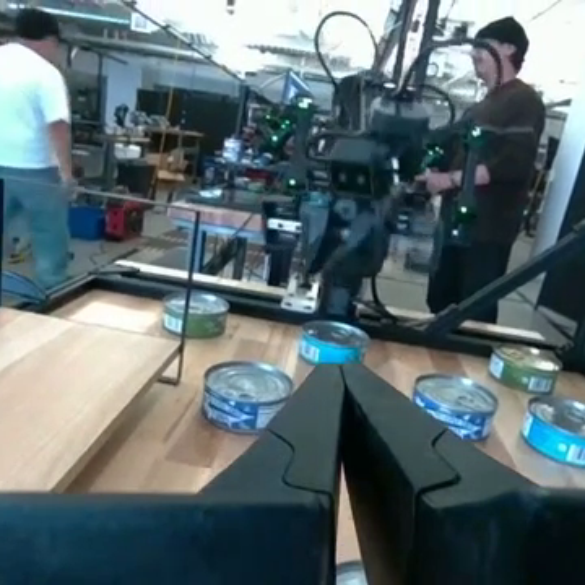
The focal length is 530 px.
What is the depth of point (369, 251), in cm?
51.9
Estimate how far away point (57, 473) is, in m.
0.31
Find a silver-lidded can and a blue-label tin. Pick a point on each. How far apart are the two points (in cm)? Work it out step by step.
Silver-lidded can: at (522, 366), depth ≈ 65.8 cm
Blue-label tin: at (333, 342), depth ≈ 63.3 cm
Offset in the image plane ≈ 24.1 cm
Depth offset = 65.8 − 63.3 = 2.5 cm
Distance = √(offset in the image plane² + depth offset²) = √(24.1² + 2.5²) = 24.2 cm
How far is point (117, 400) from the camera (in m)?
0.41
